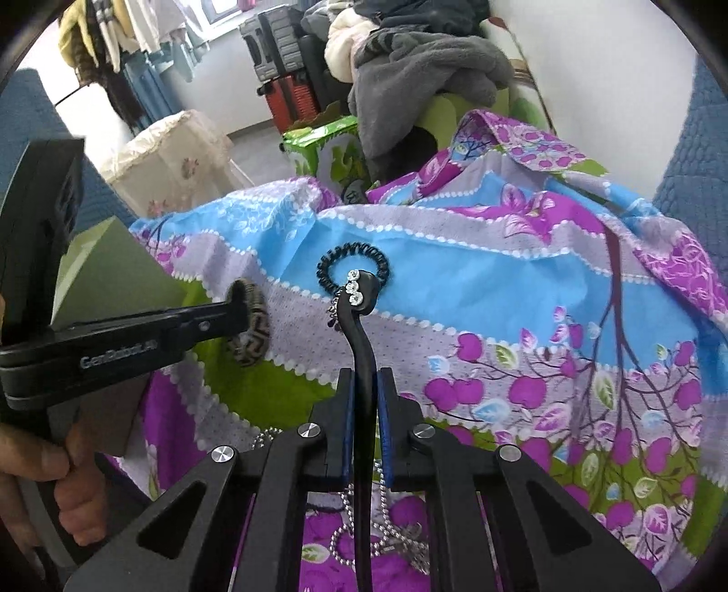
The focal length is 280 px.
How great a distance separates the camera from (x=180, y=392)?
15.5cm

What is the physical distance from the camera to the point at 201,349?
0.585 ft

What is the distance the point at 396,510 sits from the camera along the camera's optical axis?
0.117 metres

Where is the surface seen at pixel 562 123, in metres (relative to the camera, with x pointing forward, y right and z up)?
(0.369, 0.413, 0.372)

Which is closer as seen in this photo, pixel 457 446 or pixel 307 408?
pixel 457 446

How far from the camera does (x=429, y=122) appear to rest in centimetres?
39.6

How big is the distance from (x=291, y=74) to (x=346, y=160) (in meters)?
0.903

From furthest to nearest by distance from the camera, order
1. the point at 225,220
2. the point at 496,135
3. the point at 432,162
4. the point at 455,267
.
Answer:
the point at 432,162
the point at 496,135
the point at 225,220
the point at 455,267

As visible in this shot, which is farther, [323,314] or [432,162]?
[432,162]

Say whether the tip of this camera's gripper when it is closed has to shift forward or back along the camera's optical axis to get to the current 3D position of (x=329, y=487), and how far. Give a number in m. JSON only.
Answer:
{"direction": "back", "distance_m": 0.064}

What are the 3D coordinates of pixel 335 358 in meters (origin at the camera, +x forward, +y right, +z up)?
(0.172, -0.016, -0.033)

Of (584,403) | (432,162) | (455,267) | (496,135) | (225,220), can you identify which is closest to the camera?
(584,403)

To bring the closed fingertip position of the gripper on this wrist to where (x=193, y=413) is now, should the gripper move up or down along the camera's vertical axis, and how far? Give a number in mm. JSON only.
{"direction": "down", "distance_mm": 35}

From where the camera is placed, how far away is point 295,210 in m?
0.258

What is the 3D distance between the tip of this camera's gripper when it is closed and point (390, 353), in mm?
43

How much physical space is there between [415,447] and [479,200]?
13.48 inches

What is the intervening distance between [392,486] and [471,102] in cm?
51.0

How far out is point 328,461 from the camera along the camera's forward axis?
2.72 inches

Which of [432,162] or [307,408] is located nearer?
[307,408]

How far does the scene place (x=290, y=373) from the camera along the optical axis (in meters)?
0.170

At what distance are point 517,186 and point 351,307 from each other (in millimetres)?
296

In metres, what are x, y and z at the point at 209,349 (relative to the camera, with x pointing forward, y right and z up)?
(0.175, -0.108, -0.032)

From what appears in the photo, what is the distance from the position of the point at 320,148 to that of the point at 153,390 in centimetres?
58.1

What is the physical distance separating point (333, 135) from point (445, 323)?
568 mm

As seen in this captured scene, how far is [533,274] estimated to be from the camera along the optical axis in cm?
17.3

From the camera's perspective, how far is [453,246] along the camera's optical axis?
0.665ft

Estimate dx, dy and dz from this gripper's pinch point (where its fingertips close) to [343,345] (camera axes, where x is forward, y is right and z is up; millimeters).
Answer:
(46, -12, 11)
